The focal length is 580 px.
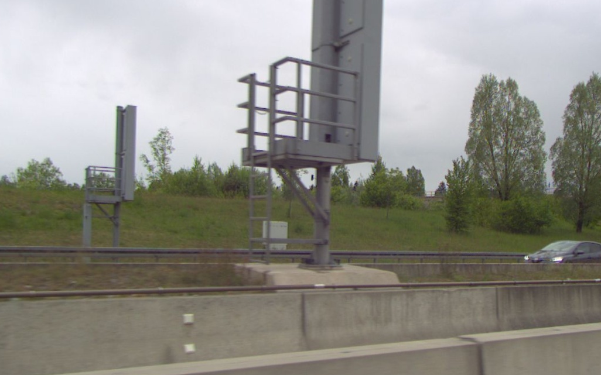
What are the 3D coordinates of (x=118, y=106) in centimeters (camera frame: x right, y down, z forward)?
(-645, -273, 2135)

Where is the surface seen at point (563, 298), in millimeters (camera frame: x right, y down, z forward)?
(4550, 1821, 9599)

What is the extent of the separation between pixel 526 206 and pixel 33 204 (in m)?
37.4

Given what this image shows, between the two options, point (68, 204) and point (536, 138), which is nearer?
point (68, 204)

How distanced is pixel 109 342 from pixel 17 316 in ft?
2.89

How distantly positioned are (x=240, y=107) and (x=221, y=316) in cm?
312

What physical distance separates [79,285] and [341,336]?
316 centimetres

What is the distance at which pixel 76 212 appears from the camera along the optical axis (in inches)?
1074

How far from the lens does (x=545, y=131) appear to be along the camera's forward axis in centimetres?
5292

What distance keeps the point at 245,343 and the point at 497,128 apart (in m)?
50.6

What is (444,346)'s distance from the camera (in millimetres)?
7926

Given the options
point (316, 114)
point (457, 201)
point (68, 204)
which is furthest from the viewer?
point (457, 201)

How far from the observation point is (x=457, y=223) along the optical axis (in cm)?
4219

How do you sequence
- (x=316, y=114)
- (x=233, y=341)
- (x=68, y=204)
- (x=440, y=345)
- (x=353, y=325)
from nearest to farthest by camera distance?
(x=233, y=341), (x=353, y=325), (x=440, y=345), (x=316, y=114), (x=68, y=204)

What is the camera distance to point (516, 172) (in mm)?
51169

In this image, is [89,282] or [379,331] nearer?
[89,282]

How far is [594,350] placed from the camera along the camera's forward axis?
383cm

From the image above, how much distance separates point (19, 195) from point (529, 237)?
116ft

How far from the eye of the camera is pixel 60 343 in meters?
5.63

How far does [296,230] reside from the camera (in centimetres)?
3349

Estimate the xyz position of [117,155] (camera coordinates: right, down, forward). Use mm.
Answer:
(-6532, -1064, 21291)

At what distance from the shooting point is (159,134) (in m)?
48.1
